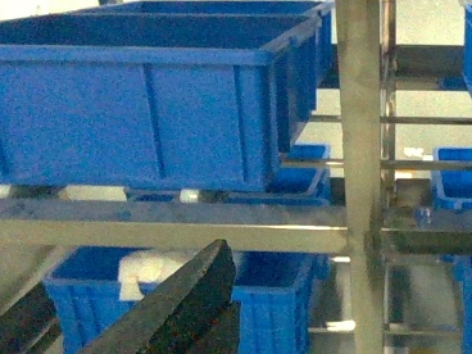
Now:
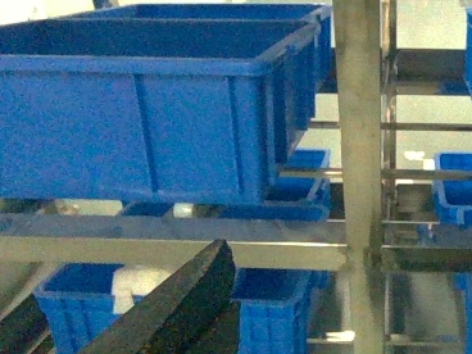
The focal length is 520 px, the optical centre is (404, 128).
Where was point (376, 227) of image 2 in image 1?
[376, 211]
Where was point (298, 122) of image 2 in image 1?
[299, 113]
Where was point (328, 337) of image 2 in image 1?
[329, 327]
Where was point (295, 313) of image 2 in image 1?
[297, 300]
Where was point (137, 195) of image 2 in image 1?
[145, 181]
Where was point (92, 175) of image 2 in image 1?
[102, 161]
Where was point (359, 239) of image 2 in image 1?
[360, 222]
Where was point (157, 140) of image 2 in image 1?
[164, 128]
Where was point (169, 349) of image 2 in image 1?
on the gripper
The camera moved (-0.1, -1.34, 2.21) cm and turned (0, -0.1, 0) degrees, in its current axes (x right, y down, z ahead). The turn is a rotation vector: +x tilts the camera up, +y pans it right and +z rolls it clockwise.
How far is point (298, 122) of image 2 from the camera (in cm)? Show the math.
In image 1: (299, 113)
Lens distortion: small
Without the rotation = (299, 113) rotated by (0, 0.1, 0) degrees = (300, 113)
Shift in y = 113 - 122 = -9 px, too small to triangulate
Depth by eye ≈ 78.4 cm
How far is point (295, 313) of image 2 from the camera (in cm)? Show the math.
In image 1: (297, 300)
Lens distortion: small
Without the rotation = (297, 300) rotated by (0, 0.1, 0) degrees = (298, 300)
Shift in y = 300 - 313 = -13 px
Pixels from centre = 300 - 128 = 172 px
Depth = (focal length · move down - pixels from centre · move ahead) / shift = (520 · (-1.34) - 172 · 2.21) / (-13) = (-696.8 - 380.12) / (-13) = -1076.92 / (-13) = 82.8 cm
